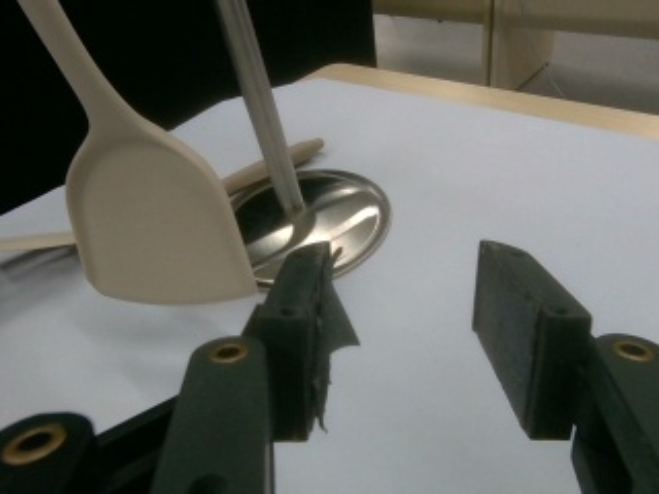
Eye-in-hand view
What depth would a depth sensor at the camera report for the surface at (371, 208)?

34.2 cm or so.

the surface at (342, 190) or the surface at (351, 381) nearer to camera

I'd say the surface at (351, 381).

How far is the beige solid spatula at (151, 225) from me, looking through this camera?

Around 24.9 cm.

